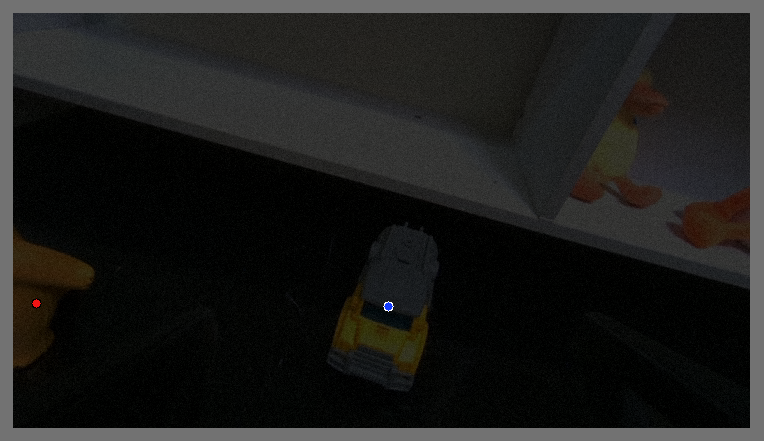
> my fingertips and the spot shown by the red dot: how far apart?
21.3 cm
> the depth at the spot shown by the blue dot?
22.0 cm
